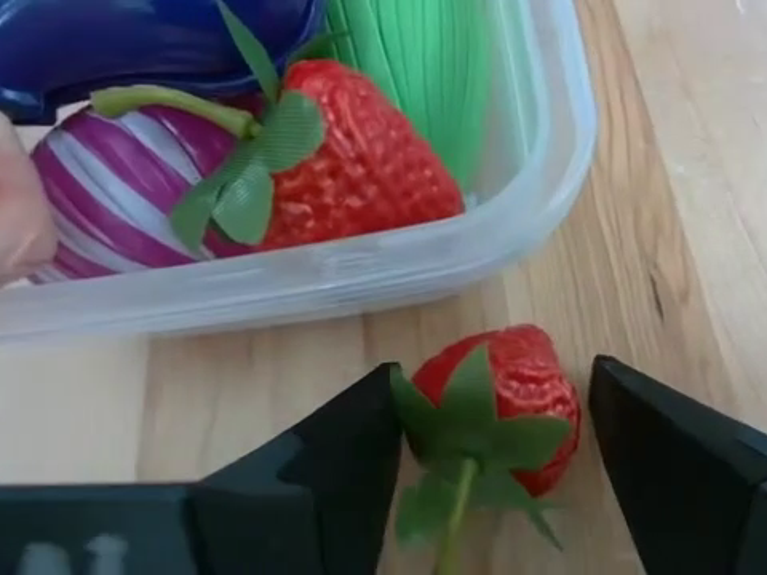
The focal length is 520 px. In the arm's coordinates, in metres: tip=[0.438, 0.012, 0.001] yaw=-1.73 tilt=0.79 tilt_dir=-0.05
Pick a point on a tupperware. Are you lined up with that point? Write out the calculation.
Tupperware: pixel (406, 265)
Going straight down, the gripper lands at: (494, 383)
Gap right in the picture ≈ -0.010 m
Gap up in the picture ≈ 0.004 m
Picture right, in the arm's axes = (cos(yaw), sin(yaw)) = (cos(-1.73), sin(-1.73)) = (-0.159, -0.987)
Picture up, in the arm's axes = (-sin(yaw), cos(yaw)) = (0.987, -0.159)
Move = gap right · picture right + gap up · picture up = -0.010 · (-0.159, -0.987) + 0.004 · (0.987, -0.159) = (0.006, 0.009) m
Goal = tip + move = (0.438, 0.012) + (0.006, 0.009) = (0.444, 0.021) m
Distance to move = √(0.006² + 0.009²) = 0.011 m
Lined up (within 0.02 m)? 0.011 < 0.02, so yes
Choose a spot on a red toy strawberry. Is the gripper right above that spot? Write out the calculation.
Red toy strawberry: pixel (489, 400)
Going straight down, the gripper lands at: (494, 383)
Gap right in the picture ≈ 0.000 m
Gap up in the picture ≈ -0.008 m
Picture right, in the arm's axes = (cos(yaw), sin(yaw)) = (cos(-1.73), sin(-1.73)) = (-0.159, -0.987)
Picture up, in the arm's axes = (-sin(yaw), cos(yaw)) = (0.987, -0.159)
Move = gap right · picture right + gap up · picture up = 0.000 · (-0.159, -0.987) + (-0.008) · (0.987, -0.159) = (-0.008, 0.001) m
Goal = tip + move = (0.438, 0.012) + (-0.008, 0.001) = (0.430, 0.013) m
Distance to move = √((-0.008)² + 0.001²) = 0.008 m
Lined up (within 0.02 m)? 0.008 < 0.02, so yes
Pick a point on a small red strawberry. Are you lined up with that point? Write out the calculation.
Small red strawberry: pixel (371, 184)
Going straight down, the gripper lands at: (494, 383)
Gap right in the picture ≈ -0.015 m
Gap up in the picture ≈ 0.016 m
Picture right, in the arm's axes = (cos(yaw), sin(yaw)) = (cos(-1.73), sin(-1.73)) = (-0.159, -0.987)
Picture up, in the arm's axes = (-sin(yaw), cos(yaw)) = (0.987, -0.159)
Move = gap right · picture right + gap up · picture up = -0.015 · (-0.159, -0.987) + 0.016 · (0.987, -0.159) = (0.018, 0.012) m
Goal = tip + move = (0.438, 0.012) + (0.018, 0.012) = (0.456, 0.024) m
Distance to move = √(0.018² + 0.012²) = 0.022 m
Lined up (within 0.02 m)? 0.022 ≥ 0.02, so no
